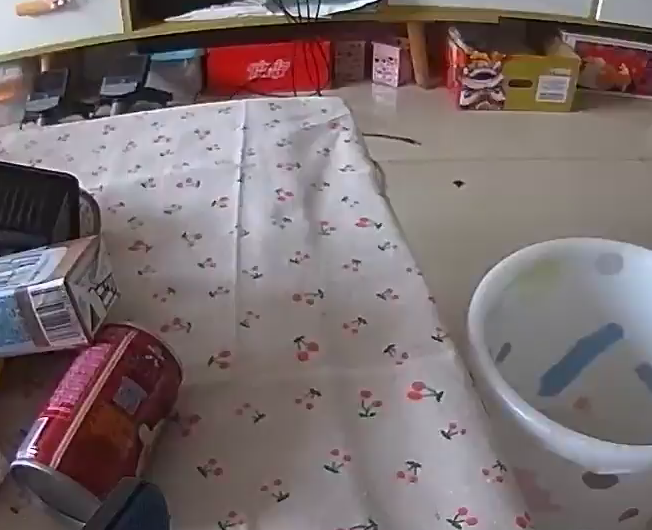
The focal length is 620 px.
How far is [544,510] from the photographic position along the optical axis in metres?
0.35

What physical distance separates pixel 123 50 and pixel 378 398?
1.21 meters

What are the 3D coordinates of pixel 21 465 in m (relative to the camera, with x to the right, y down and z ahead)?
(-0.126, 0.077, 0.219)

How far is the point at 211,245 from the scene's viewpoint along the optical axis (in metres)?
0.40

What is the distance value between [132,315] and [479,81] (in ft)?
3.56

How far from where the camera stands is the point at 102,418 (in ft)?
0.78

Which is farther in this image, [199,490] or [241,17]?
[241,17]

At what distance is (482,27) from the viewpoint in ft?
4.31

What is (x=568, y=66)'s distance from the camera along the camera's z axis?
4.072 feet

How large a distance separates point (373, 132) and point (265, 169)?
0.78 meters

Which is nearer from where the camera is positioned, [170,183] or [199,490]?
[199,490]

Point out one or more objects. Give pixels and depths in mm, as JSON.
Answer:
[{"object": "white bin", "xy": [608, 373], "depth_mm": 463}, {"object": "can", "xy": [102, 414], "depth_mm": 239}]

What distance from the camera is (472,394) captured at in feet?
1.00

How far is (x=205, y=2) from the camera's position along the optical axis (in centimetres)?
125.1

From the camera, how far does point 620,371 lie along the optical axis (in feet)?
1.50

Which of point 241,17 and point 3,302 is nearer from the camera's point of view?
point 3,302

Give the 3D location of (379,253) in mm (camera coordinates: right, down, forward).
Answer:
(34, -7, 397)

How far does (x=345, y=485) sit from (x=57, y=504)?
0.13 metres
